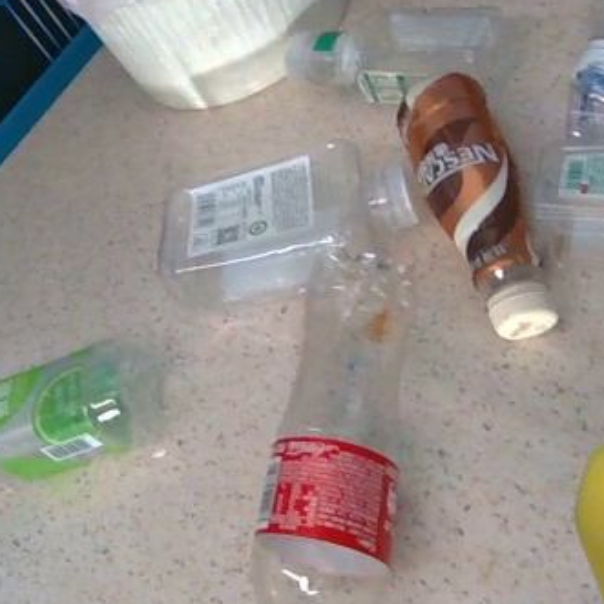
Q1. How long is the brown bottle at (x=466, y=170), measured along its longest visible side? Answer in centimeters. Tell me briefly.
A1. 16.1 cm.

Q2. How wide does the hand have to open to take the red-orange label at (x=327, y=486)? Answer in centimeters. Answer in a sentence.
A2. I'd put it at 5.9 cm.

Q3. Grasp planning: width of the brown bottle at (x=466, y=170)? Answer in centimeters. Tell me briefly.
A3. Around 4.3 cm across.

Q4. Find the depth of the red-orange label at (x=327, y=486). Answer in centimeters. Tell me briefly.
A4. Around 31.6 cm.

Q5. would the white bottle cap at (x=522, y=312) be more than 5 cm across
Reply YES or NO.
A5. NO

